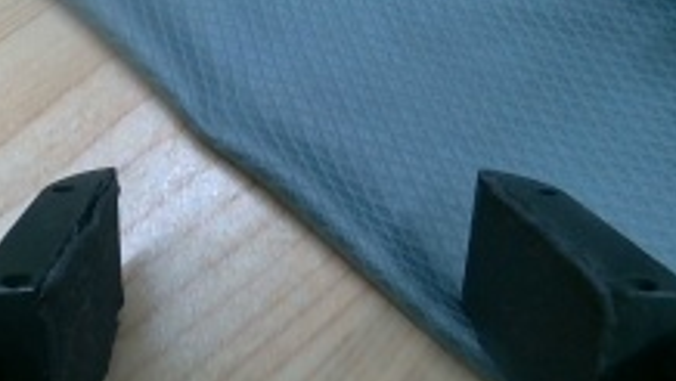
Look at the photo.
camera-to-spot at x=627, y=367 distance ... 72 millimeters.
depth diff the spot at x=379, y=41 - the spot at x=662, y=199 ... 24 millimeters.
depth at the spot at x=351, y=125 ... 125 millimeters.
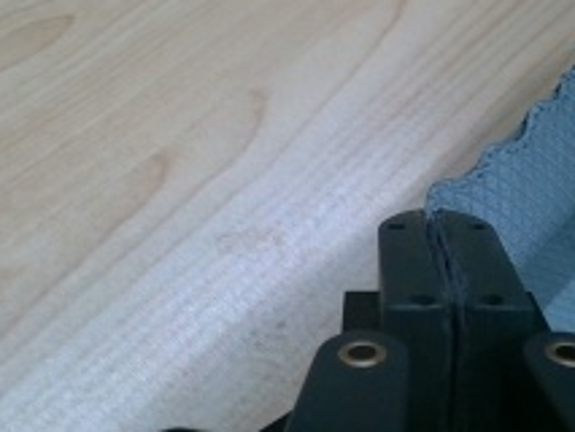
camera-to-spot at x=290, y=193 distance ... 154 millimeters.
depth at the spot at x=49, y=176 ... 156 millimeters.
